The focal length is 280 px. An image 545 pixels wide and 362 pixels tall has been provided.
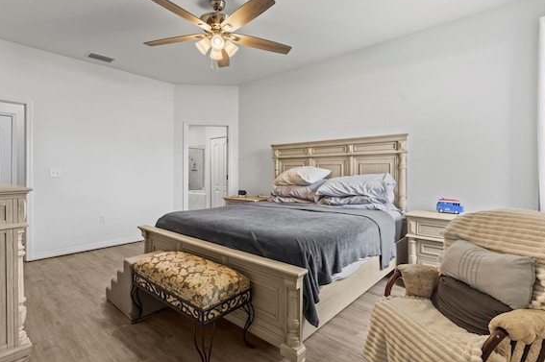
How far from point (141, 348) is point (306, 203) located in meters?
2.20

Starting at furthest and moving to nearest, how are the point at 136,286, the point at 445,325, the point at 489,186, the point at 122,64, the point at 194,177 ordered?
1. the point at 194,177
2. the point at 122,64
3. the point at 489,186
4. the point at 136,286
5. the point at 445,325

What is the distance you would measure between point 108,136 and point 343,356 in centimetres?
427

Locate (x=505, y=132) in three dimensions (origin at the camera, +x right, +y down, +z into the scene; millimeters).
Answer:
(2262, -477, 2651)

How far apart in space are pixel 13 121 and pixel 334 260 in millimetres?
4216

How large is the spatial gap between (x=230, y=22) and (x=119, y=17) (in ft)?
4.61

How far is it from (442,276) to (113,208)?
441 cm

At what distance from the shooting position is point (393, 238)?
2703mm

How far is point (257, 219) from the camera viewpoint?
7.68ft

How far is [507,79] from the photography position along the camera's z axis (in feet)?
8.60

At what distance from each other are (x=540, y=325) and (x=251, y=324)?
142cm

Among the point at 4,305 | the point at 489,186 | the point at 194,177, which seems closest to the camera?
the point at 4,305

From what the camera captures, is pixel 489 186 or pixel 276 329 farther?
pixel 489 186

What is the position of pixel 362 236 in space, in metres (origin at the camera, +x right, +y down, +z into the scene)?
(0.71, 0.44, 2.16)

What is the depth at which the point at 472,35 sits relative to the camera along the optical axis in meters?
2.80

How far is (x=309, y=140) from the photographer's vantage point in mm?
4126

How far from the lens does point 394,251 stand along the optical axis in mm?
2760

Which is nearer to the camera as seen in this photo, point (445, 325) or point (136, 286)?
point (445, 325)

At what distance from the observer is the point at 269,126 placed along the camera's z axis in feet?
15.3

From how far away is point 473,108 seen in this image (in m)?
2.81

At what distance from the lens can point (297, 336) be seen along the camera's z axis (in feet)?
5.16

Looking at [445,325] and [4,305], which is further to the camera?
[4,305]

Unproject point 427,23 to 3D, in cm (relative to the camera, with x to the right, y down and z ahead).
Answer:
(169, -172, 296)
